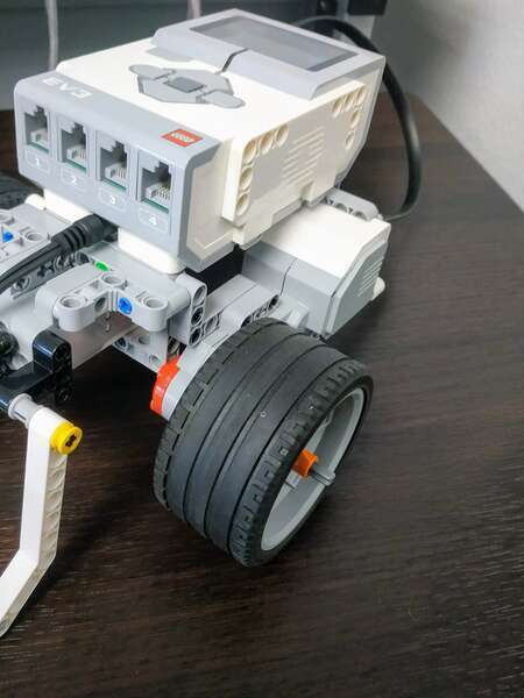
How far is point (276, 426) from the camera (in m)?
0.181
